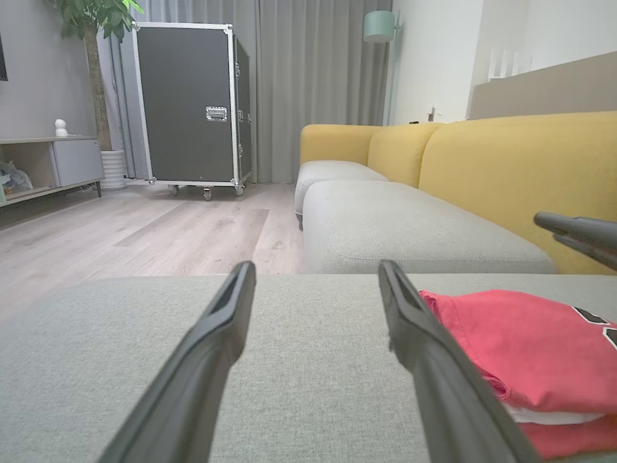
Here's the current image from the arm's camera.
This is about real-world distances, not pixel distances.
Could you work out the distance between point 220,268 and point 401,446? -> That's roughly 125 cm.
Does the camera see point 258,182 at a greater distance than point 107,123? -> yes
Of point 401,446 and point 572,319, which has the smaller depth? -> Going with point 401,446.
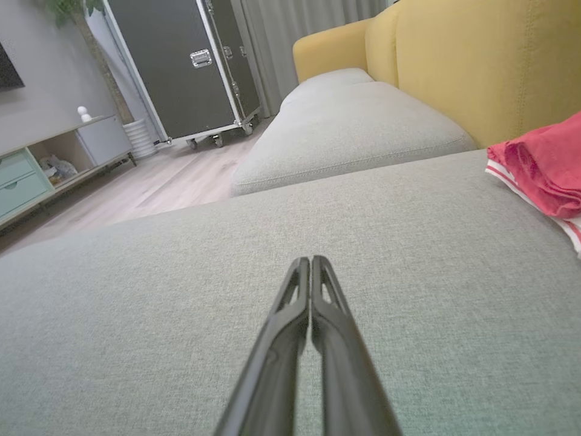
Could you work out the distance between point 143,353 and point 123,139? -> That's roughly 309 cm.
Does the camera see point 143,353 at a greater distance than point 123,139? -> no
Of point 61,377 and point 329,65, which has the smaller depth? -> Going with point 61,377.
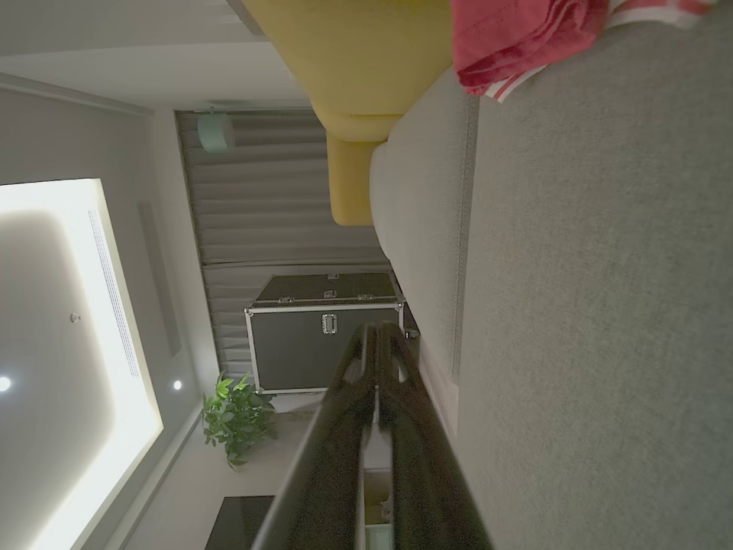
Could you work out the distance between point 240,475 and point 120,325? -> That's roughly 157 cm.
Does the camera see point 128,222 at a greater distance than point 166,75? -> yes
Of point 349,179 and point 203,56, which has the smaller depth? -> Going with point 203,56.
